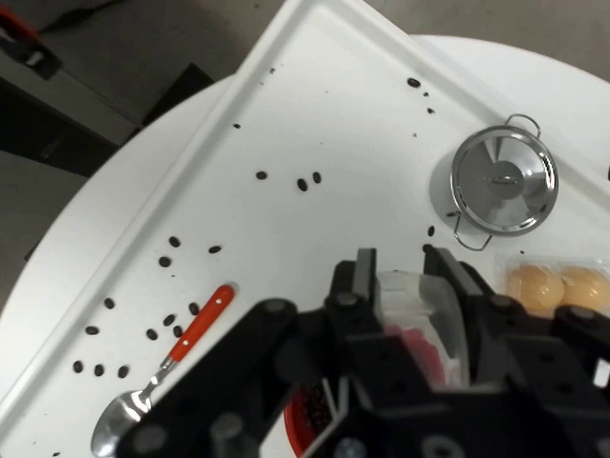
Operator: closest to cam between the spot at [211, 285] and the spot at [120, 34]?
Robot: spot at [211, 285]
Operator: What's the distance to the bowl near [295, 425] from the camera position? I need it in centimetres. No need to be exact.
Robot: 42
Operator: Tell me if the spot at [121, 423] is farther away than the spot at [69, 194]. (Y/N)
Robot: N
